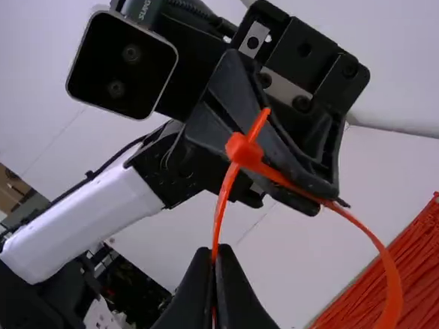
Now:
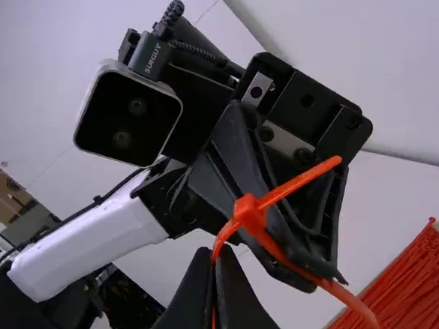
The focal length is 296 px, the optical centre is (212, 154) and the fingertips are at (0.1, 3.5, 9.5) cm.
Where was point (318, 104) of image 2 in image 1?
[315, 53]
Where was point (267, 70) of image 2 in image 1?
[263, 20]
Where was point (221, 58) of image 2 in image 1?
[214, 16]
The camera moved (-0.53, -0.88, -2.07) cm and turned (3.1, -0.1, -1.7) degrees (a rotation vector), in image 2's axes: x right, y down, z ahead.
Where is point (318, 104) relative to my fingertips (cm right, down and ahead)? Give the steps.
Same point in image 1: (315, 53)
Lens distortion: small
Corrected for the turn = (315, 53) rotated by (-3.1, 0.1, 1.7) degrees = (317, 74)
Shift in y = 74 - 104 = -30 px
Pixels from centre = 74 - 154 = -80 px
Depth = (focal length * move down - pixels from centre * move ahead) / shift = (296 * (-0.88) - (-80) * (-2.07)) / (-30) = (-260.48 - 165.6) / (-30) = -426.08 / (-30) = 14.2 cm
Right of the camera = (x - centre x) * depth / focal length = (318 - 212) * 14.2 / 296 = 5.1 cm
Down from the camera = (y - centre y) * depth / focal length = (104 - 154) * 14.2 / 296 = -2.4 cm
From the fingertips = (right, down, depth) - fingertips = (5.1, -2.4, 14.2) - (0.1, 3.5, 9.5) = (5.0, -5.9, 4.7) cm
Between the fingers? no
